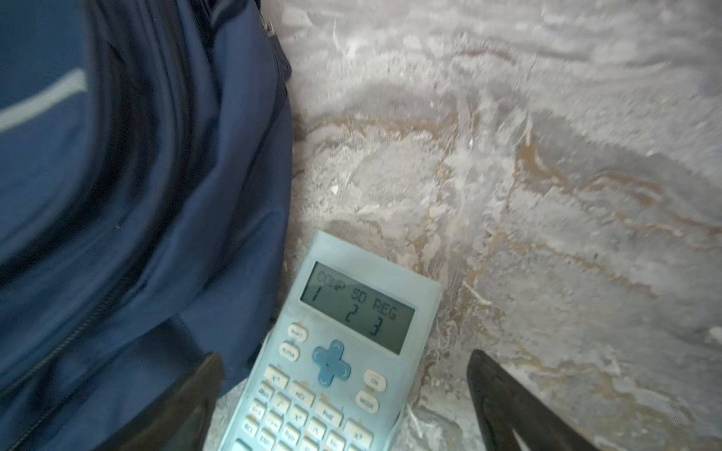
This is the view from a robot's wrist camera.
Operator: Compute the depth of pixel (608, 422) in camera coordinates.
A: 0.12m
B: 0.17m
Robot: A
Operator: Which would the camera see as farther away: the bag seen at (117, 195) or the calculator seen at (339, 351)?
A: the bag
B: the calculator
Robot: B
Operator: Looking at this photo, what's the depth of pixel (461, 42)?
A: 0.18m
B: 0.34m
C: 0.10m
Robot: A
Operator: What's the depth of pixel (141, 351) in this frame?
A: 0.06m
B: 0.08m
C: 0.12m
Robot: C
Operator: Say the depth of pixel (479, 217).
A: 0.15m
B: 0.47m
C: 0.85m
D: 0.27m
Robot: A
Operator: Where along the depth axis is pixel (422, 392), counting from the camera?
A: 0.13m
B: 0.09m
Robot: A
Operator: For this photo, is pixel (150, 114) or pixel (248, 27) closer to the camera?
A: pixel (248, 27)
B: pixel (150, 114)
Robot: B
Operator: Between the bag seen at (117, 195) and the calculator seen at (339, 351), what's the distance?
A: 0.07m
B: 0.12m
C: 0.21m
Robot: B
